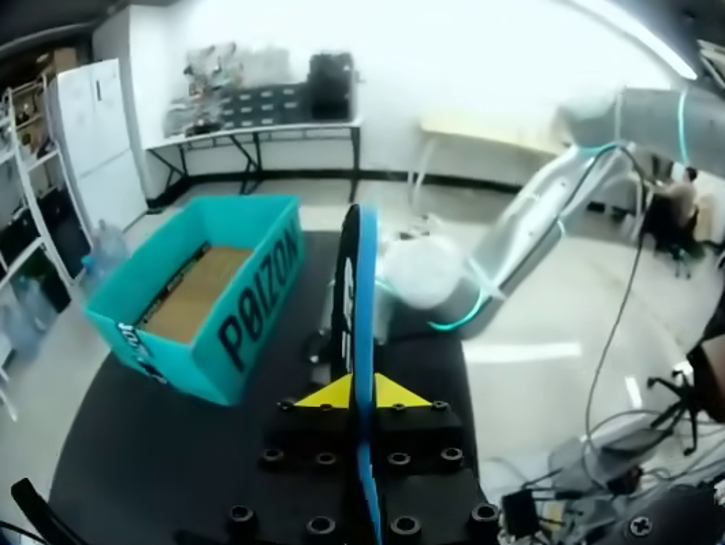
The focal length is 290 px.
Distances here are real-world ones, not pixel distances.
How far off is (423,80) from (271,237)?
8.507ft

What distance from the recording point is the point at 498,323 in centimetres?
153.6

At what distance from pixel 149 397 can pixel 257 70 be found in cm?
266.4

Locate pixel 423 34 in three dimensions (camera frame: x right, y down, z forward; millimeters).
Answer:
(560, -2195, 1965)

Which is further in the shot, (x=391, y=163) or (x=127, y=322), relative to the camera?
(x=391, y=163)

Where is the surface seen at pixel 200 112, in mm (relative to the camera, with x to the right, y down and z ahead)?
(-1773, -1722, 2434)

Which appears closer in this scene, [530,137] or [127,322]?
[127,322]

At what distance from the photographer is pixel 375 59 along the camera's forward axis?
7.120ft

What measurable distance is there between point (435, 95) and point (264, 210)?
8.172ft

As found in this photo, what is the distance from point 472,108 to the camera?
2359 millimetres

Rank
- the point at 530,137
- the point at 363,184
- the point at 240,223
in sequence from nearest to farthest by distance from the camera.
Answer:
1. the point at 240,223
2. the point at 530,137
3. the point at 363,184

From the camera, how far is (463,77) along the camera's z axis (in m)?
2.178

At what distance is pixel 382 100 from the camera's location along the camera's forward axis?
2.422m

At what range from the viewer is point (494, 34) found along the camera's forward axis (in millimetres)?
1841

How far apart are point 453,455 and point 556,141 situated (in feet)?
10.859

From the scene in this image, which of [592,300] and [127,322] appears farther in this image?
[592,300]

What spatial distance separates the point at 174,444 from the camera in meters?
0.316

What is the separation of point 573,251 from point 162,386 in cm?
290.4

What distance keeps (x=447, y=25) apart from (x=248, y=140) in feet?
7.910

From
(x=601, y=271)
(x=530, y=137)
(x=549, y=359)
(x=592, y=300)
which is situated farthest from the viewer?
(x=530, y=137)

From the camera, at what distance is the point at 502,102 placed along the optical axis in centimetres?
226.1

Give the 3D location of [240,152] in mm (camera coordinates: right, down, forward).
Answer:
(-1417, -1373, 2921)

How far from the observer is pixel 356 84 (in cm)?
222.8
